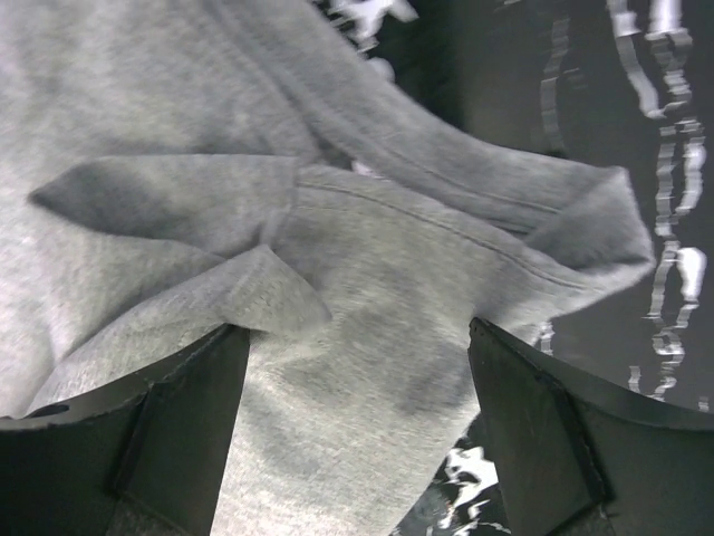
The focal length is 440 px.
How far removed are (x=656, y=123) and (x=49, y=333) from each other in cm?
21.6

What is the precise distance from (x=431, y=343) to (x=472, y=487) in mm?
108

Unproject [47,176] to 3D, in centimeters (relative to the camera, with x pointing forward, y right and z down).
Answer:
(12.8, -9.3, -2.8)

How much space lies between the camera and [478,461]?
0.208m

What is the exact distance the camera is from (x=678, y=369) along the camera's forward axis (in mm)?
200

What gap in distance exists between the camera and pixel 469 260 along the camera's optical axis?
13.9 cm

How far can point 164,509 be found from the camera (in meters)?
0.087

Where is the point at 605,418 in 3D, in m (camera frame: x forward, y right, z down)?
(0.068, 0.038, 0.023)

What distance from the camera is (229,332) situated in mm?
131

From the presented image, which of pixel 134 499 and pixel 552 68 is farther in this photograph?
pixel 552 68

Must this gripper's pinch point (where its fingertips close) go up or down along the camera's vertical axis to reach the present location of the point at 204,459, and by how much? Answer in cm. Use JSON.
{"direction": "down", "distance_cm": 2.7}

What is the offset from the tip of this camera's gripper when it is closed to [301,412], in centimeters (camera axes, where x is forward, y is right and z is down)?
(0.9, -2.0, 3.1)

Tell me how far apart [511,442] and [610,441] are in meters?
0.047

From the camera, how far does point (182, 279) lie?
13.7 centimetres

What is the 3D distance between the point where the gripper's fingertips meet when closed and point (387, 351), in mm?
14

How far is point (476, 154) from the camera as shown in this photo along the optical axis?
0.461ft

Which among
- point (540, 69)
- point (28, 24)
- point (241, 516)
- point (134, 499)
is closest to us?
point (134, 499)

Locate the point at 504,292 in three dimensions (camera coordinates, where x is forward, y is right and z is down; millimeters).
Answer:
(141, 46, 6)

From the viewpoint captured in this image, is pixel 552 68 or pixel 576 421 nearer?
pixel 576 421

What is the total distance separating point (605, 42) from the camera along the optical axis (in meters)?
0.136

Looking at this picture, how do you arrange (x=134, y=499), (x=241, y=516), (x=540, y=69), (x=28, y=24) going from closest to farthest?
(x=134, y=499) → (x=28, y=24) → (x=540, y=69) → (x=241, y=516)

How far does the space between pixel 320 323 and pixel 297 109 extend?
0.067 m

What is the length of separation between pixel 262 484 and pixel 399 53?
0.158 m

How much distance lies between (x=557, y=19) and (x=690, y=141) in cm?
6.8

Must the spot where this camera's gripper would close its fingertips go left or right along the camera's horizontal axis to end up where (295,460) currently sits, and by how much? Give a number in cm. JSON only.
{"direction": "left", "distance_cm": 2.3}

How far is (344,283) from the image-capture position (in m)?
0.144
